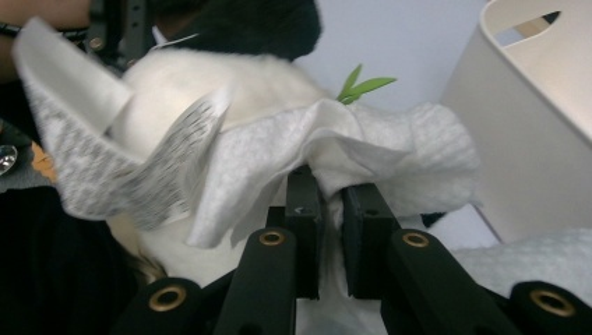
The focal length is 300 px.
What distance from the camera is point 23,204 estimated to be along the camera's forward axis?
13.82 inches

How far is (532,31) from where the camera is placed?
412 millimetres

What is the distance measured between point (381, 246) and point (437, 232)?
0.838 ft

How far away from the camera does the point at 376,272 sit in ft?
0.252

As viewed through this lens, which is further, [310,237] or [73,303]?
[73,303]

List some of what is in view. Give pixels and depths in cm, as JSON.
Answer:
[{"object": "wet wipe", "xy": [293, 150], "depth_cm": 9.1}]

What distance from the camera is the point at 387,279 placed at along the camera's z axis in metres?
0.073

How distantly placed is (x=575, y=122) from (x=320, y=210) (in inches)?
7.39

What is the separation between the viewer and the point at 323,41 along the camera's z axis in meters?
0.434

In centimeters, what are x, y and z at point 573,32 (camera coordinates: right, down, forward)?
(27.8, -13.5, 30.3)

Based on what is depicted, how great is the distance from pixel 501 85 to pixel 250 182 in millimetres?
215

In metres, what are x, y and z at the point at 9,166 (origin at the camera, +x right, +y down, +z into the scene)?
(-1.061, -0.002, 1.116)

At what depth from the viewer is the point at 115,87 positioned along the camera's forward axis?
106 mm

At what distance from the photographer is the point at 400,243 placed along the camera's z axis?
0.067 m

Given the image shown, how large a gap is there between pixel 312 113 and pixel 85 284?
1.230ft

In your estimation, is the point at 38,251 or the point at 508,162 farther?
the point at 38,251

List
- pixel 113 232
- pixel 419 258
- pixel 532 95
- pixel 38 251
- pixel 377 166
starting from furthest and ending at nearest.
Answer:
pixel 113 232
pixel 38 251
pixel 532 95
pixel 377 166
pixel 419 258

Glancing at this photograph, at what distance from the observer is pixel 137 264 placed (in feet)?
1.340
